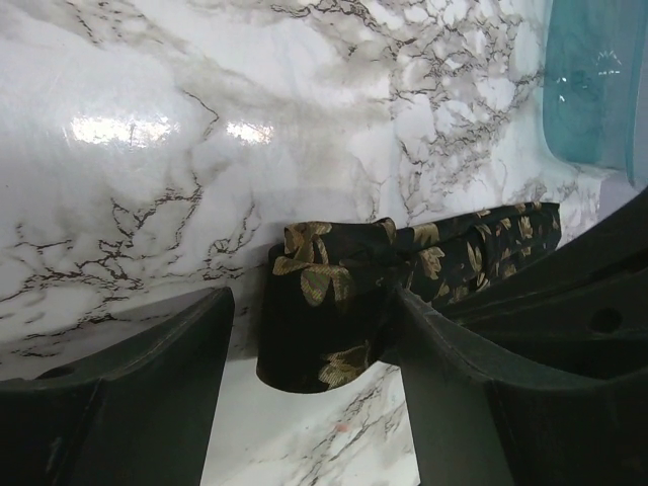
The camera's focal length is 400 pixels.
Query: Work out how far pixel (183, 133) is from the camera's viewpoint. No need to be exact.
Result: 5 in.
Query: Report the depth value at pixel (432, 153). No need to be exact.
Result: 10 in.
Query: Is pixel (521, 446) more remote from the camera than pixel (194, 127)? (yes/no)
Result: No.
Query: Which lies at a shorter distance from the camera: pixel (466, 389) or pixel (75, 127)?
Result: Pixel (466, 389).
